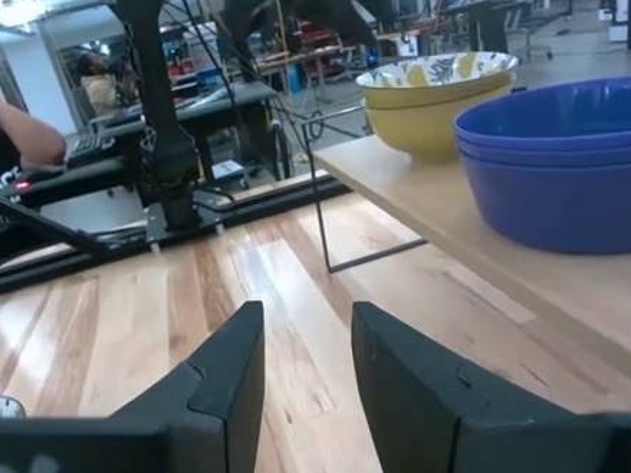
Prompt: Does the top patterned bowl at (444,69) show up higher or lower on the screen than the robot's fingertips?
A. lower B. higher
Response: B

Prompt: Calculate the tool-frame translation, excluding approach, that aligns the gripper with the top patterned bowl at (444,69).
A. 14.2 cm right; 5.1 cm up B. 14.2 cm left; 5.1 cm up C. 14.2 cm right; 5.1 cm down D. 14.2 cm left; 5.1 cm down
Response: A

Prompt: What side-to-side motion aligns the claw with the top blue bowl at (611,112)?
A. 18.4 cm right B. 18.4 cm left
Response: A

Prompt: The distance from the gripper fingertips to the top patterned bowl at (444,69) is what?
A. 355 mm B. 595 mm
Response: A

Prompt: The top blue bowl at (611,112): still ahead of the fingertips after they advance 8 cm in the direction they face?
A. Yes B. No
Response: A

